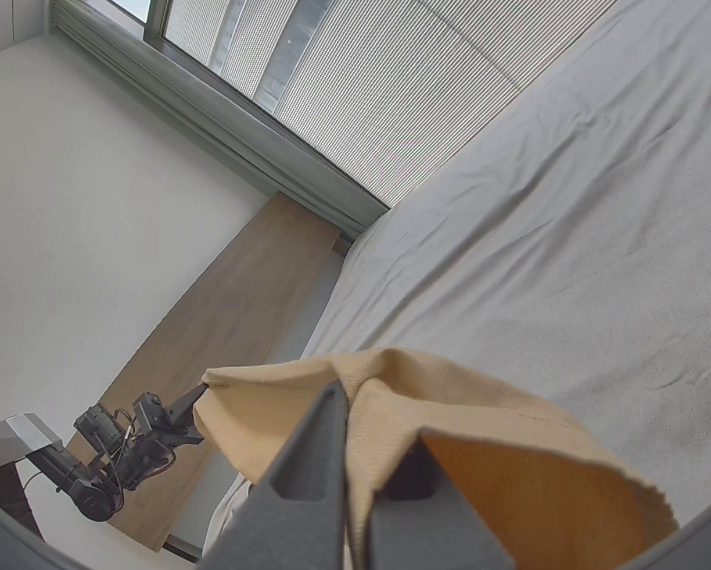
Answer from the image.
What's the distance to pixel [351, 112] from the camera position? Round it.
About 117 centimeters.
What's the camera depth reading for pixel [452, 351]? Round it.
About 47 centimeters.
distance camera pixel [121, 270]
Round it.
About 97 centimeters.
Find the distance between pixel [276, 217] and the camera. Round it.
About 139 centimeters.
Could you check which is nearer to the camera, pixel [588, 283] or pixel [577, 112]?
Pixel [588, 283].
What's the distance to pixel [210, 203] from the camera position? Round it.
About 131 centimeters.
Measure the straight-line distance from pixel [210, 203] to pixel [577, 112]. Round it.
About 144 centimeters.
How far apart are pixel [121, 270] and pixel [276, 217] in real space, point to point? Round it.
About 72 centimeters.
